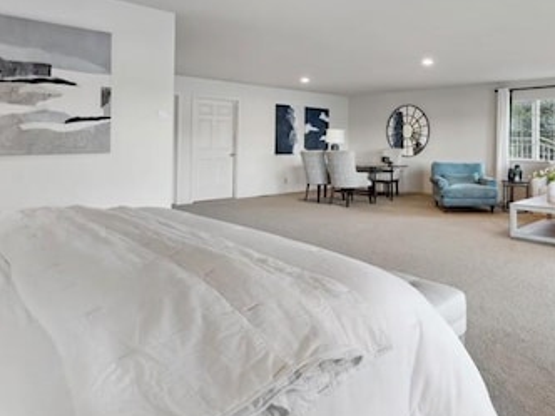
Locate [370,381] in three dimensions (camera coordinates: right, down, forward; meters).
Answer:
(0.25, 0.44, 1.11)

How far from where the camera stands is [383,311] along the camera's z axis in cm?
115

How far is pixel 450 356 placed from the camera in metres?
1.22

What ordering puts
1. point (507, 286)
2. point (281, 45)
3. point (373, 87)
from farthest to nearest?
point (373, 87) > point (281, 45) > point (507, 286)

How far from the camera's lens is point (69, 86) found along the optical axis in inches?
136

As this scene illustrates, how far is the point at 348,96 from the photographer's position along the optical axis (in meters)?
9.53

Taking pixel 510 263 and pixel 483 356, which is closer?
pixel 483 356

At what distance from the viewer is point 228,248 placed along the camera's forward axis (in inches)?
65.1

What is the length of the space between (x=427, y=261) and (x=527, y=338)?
1.58m

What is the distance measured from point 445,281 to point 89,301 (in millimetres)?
2823

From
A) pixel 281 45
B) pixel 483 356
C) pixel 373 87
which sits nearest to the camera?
pixel 483 356

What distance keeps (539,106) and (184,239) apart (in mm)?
7131

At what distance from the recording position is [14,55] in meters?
3.24

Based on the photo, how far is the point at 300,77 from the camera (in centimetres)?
720

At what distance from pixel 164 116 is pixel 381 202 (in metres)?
4.70

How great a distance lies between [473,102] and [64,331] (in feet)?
26.0

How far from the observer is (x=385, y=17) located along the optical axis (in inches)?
139

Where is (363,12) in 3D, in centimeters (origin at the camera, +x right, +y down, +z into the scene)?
(77, -174, 344)

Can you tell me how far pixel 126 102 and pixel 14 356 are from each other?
297cm

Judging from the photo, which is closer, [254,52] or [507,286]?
[507,286]

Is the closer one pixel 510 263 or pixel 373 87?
pixel 510 263

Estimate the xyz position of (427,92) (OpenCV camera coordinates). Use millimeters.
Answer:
(3164, -2422, 8055)

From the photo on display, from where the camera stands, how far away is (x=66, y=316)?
3.85 feet
